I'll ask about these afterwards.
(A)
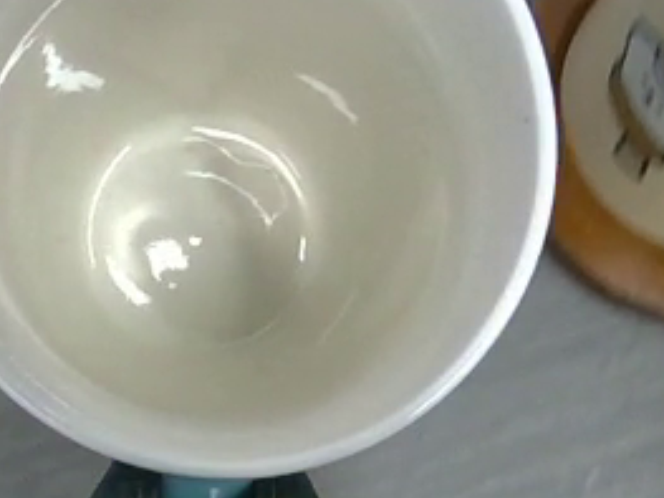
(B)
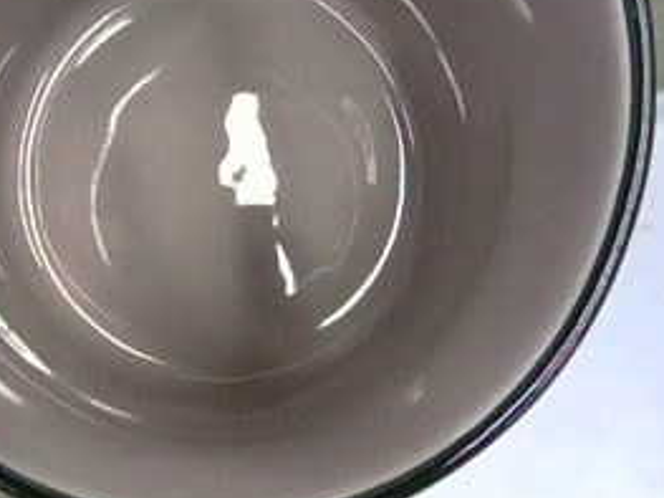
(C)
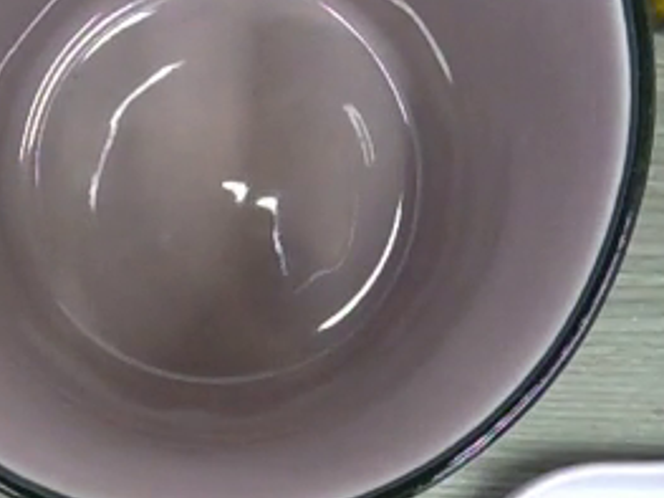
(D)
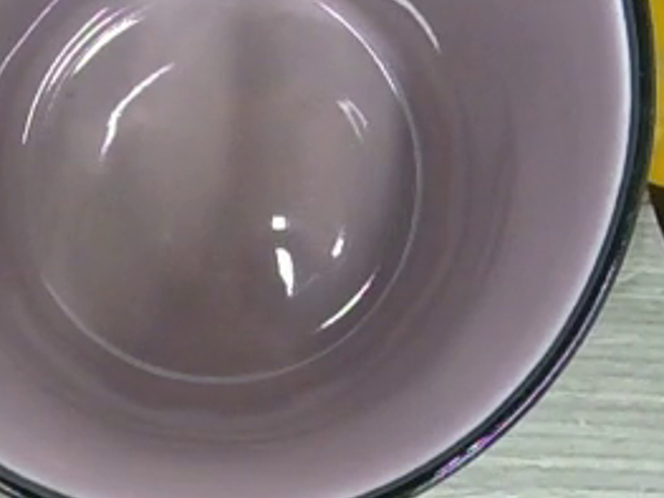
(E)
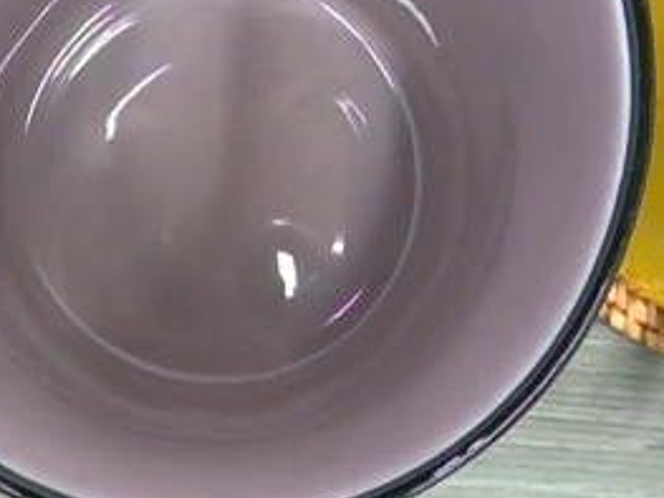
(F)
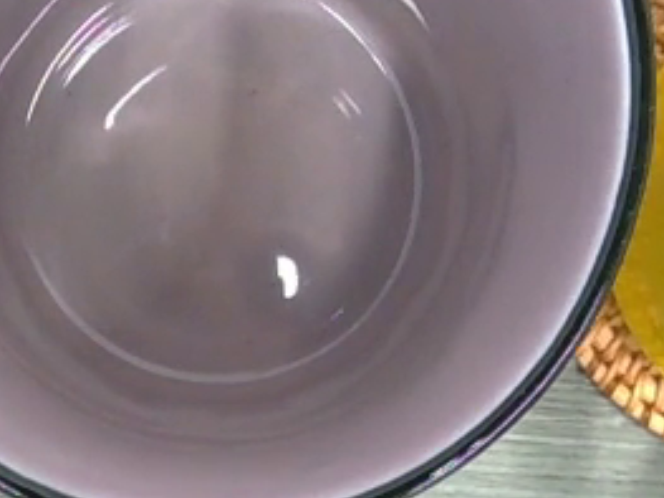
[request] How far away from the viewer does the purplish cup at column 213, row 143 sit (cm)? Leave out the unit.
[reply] 14.2
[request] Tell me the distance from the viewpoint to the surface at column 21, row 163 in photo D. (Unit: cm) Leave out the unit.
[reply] 13.3
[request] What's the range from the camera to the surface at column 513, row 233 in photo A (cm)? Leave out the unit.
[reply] 13.1
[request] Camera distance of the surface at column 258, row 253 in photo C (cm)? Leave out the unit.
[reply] 14.0
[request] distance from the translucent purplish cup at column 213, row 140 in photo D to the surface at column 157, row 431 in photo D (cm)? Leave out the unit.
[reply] 4.1
